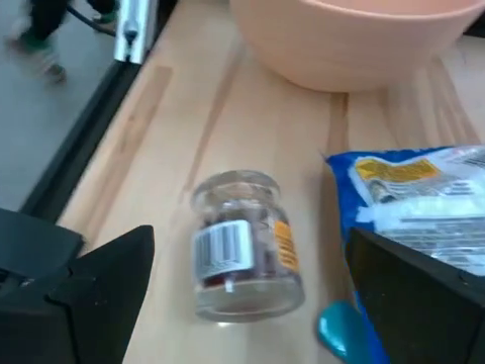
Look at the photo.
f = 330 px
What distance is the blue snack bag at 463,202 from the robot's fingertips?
Looks like 0.083 metres.

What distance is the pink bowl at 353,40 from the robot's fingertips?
Looks like 0.110 metres.

